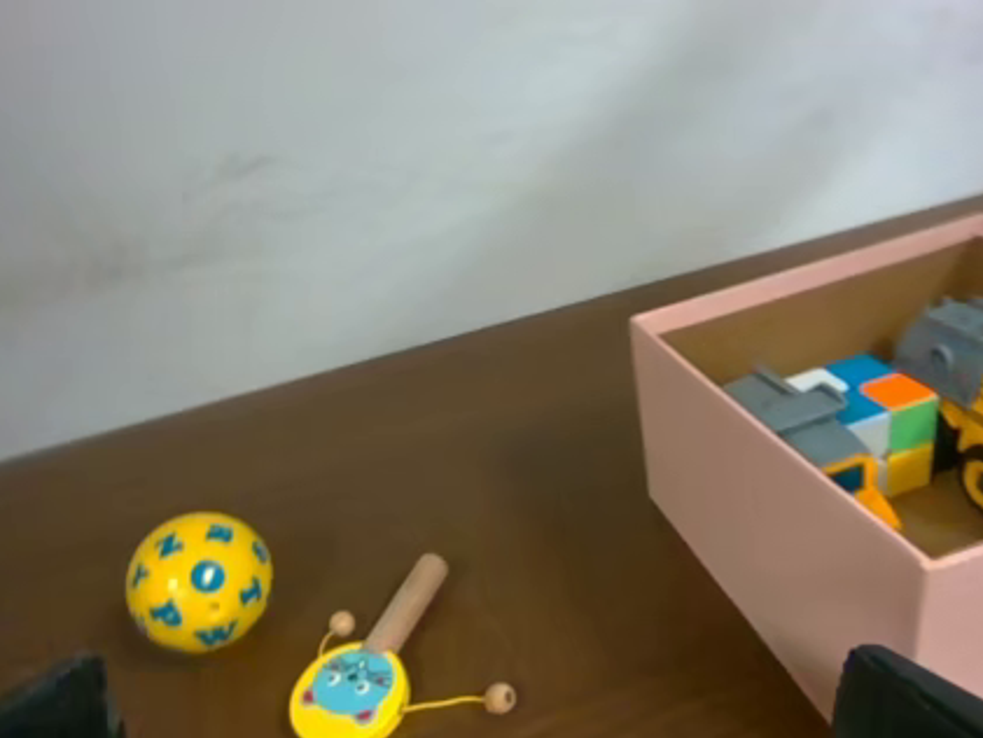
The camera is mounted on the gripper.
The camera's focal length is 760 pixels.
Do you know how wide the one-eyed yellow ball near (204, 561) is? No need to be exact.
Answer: My estimate is 6 centimetres.
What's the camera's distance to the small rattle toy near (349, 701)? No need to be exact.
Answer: Maybe 31 centimetres.
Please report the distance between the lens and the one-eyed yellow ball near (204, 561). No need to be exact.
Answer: The camera is 34 centimetres from the one-eyed yellow ball near (204, 561).
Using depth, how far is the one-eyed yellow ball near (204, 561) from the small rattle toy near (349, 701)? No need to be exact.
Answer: Roughly 9 centimetres.
